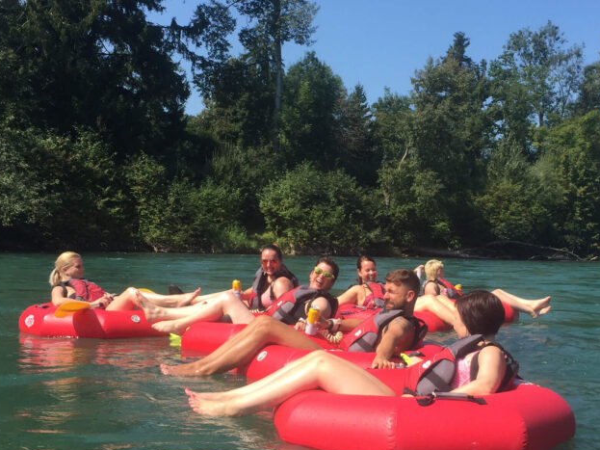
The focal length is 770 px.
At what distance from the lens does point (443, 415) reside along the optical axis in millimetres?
3832

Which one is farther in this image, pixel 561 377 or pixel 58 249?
pixel 58 249

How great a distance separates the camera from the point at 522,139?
39553 millimetres

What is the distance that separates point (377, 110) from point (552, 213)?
9110 mm

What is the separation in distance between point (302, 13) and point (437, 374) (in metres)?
27.4

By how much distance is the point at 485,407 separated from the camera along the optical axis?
3.93 m

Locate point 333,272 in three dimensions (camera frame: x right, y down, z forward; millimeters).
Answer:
(286, 398, 6460)

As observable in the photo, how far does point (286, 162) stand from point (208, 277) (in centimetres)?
1641

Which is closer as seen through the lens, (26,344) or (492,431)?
(492,431)

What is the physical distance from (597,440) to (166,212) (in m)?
21.3

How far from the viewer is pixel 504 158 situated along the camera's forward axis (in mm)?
33701

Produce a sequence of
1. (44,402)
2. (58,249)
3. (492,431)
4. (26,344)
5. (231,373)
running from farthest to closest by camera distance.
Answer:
(58,249)
(26,344)
(231,373)
(44,402)
(492,431)

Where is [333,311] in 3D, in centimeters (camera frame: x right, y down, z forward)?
(29, 74, 652)

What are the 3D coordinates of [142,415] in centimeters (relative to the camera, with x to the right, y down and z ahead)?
(-97, 117, 481)

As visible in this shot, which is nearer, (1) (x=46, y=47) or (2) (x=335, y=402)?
(2) (x=335, y=402)

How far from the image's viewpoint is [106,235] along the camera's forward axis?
24.3 meters

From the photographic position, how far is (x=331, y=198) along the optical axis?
28.0 metres

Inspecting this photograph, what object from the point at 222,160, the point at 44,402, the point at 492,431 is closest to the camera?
the point at 492,431

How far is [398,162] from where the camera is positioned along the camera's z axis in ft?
99.7

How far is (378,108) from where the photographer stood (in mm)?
35332

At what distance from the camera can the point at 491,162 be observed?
109 ft

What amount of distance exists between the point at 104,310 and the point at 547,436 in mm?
4872

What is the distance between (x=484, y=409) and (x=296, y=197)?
78.2 feet
